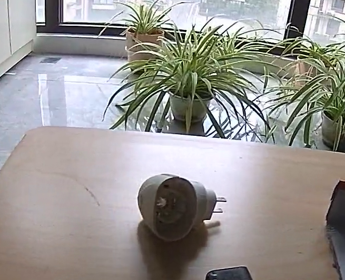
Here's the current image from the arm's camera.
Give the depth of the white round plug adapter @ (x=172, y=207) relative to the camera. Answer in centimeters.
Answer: Somewhere near 31.1 cm.
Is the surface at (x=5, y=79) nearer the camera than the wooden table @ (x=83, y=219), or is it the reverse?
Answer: The wooden table @ (x=83, y=219) is in front.
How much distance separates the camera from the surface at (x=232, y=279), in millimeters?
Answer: It's about 272 mm away.
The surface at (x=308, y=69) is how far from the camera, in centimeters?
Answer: It's 137.5 cm away.
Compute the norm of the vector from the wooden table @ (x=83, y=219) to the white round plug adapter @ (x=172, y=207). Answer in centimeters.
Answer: Around 9.2 cm, point to point.
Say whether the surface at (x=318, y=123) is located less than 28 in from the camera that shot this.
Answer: No.
